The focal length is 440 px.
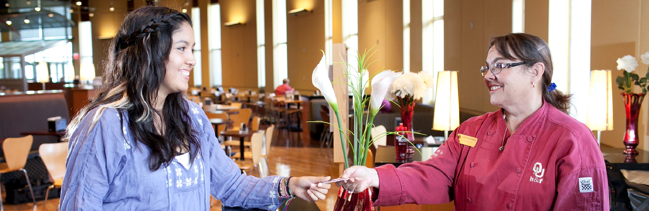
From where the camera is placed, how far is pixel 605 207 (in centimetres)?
130

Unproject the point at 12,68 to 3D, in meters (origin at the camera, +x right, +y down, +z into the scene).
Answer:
(-11.52, -1.35, 16.17)

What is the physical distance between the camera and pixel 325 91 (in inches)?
48.0

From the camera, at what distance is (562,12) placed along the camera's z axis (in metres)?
4.40

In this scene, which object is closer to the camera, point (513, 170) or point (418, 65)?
point (513, 170)

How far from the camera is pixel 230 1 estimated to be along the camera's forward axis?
17.3 meters

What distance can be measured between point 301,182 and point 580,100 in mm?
2739

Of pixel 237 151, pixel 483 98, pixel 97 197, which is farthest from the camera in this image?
pixel 237 151

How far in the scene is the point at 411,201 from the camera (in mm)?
1653

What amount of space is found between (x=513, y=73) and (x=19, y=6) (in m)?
20.7

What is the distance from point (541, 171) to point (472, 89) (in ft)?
16.4

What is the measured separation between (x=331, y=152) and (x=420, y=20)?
110 inches

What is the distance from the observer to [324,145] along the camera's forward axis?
27.4 ft

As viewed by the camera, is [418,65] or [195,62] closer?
[195,62]

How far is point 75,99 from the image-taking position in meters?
9.56

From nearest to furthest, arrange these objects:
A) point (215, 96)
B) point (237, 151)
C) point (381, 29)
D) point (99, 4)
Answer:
1. point (237, 151)
2. point (381, 29)
3. point (215, 96)
4. point (99, 4)

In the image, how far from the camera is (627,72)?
2.79m

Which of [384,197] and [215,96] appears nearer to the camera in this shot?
[384,197]

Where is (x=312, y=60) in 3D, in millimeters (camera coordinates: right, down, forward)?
(-379, -1433, 14023)

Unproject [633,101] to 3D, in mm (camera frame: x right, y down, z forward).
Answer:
(1958, -25, 2779)

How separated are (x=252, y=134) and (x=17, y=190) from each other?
8.47ft

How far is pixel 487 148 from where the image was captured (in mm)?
1558

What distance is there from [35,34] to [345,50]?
70.2ft
